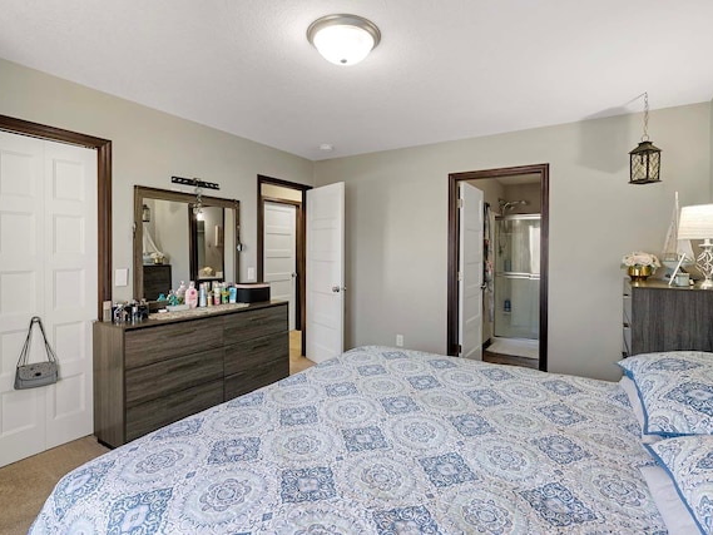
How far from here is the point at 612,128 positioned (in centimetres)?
315

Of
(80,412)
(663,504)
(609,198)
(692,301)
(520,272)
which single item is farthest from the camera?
(520,272)

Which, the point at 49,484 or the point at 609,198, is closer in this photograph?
the point at 49,484

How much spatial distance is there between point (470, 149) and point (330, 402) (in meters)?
2.95

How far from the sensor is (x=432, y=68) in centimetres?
235

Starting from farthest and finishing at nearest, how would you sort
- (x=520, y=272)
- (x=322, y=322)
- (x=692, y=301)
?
(x=520, y=272), (x=322, y=322), (x=692, y=301)

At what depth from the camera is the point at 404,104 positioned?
115 inches

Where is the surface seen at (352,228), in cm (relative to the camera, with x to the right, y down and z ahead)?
(-4, -45, 449)

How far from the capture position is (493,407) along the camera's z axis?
1.64m

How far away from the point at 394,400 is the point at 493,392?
48 cm

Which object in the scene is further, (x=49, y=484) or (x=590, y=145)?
(x=590, y=145)

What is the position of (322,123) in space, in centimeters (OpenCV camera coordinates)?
(-29, -125, 336)

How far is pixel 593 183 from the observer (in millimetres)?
3232

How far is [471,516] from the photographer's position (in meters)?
0.96

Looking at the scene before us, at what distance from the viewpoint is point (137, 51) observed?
7.13 feet

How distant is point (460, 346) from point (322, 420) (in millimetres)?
2660

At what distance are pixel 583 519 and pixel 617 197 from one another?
294cm

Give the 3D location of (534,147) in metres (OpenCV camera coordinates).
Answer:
(1.58, -1.07, 3.45)

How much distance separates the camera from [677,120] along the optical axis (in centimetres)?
293

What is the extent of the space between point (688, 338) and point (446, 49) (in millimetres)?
2090

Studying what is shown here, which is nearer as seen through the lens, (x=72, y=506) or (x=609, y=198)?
(x=72, y=506)

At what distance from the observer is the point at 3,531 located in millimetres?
1806

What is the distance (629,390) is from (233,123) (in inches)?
131
